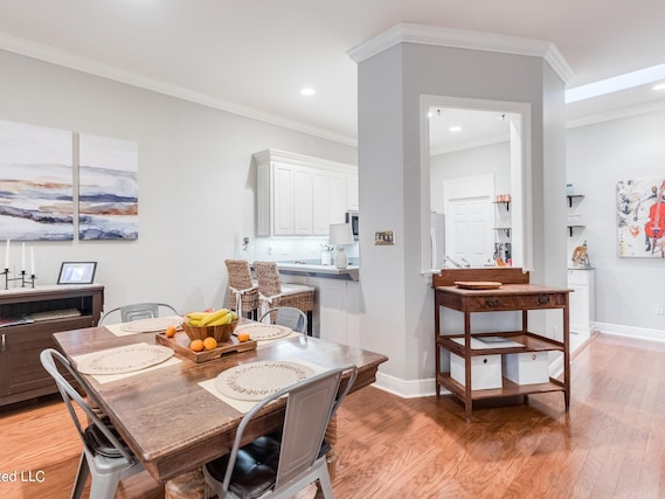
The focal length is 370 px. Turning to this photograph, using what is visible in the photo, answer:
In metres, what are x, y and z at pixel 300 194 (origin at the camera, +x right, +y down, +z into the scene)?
(-0.42, -0.72, 4.85)

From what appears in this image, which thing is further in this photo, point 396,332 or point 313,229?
point 313,229

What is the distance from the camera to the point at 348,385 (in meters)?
1.36

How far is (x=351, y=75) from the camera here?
363cm

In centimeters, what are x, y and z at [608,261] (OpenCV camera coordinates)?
(344, 15, 477)

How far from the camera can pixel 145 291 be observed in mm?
3622

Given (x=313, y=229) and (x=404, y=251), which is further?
(x=313, y=229)

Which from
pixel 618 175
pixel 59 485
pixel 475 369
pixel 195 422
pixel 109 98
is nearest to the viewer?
pixel 195 422

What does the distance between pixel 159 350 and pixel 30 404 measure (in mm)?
1993

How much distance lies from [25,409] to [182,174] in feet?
8.07

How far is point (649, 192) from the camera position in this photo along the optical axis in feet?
14.6

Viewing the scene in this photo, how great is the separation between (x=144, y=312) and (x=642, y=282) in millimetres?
5388

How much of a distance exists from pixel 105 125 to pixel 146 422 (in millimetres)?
3266

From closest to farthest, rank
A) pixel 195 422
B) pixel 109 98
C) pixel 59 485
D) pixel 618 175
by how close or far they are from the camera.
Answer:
pixel 195 422
pixel 59 485
pixel 109 98
pixel 618 175

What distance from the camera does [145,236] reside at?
362 centimetres

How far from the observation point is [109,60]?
126 inches

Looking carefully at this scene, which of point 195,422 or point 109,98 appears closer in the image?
point 195,422

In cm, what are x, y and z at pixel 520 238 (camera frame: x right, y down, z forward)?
(158, -9, 319)

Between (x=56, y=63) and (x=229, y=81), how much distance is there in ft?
4.82

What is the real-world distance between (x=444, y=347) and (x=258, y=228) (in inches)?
108

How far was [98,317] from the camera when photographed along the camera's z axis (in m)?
2.90

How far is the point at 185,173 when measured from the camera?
3941mm

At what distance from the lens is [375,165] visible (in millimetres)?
3048
